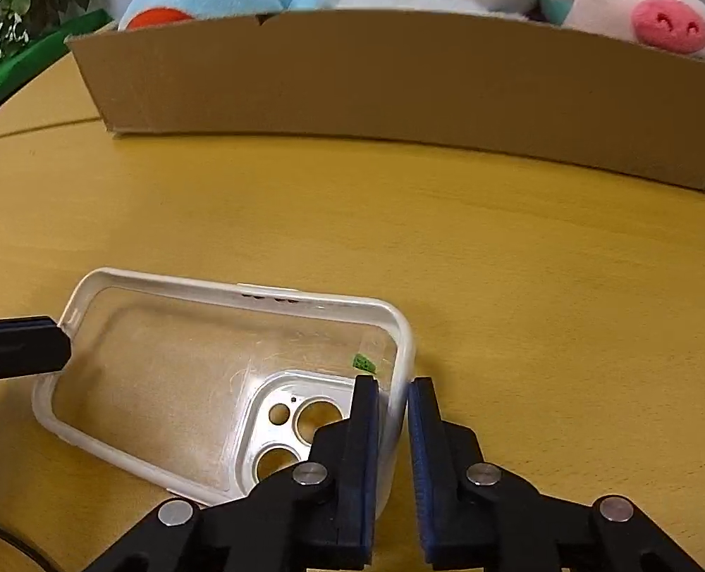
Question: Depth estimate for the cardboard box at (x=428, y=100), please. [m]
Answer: 0.208 metres

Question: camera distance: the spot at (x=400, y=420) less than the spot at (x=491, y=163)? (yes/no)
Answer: yes

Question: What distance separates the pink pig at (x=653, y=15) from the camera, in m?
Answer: 0.136 metres

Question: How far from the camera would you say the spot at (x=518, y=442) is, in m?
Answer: 0.126 metres

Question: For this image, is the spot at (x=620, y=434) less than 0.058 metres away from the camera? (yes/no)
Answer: no

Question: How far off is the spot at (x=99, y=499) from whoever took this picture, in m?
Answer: 0.126 metres

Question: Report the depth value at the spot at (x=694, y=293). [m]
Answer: 0.150 metres

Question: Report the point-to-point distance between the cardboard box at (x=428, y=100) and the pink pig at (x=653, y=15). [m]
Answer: 0.127 metres

